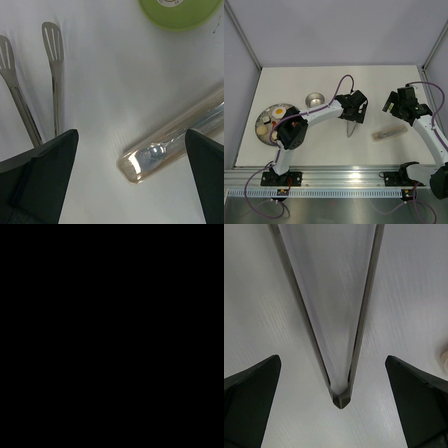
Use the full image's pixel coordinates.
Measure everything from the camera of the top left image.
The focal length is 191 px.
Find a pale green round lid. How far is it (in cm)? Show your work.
Pixel: (182, 2)
Edges: (143, 11), (216, 11)
Size in pixels = 216 - 143 = 73 px
Physical size ≈ 9.3 cm
Depth = focal length * physical size / size in pixels = 191 * 9.3 / 73 = 24.3 cm
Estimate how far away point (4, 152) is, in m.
0.372
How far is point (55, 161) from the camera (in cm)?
10.8
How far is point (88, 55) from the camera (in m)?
0.295
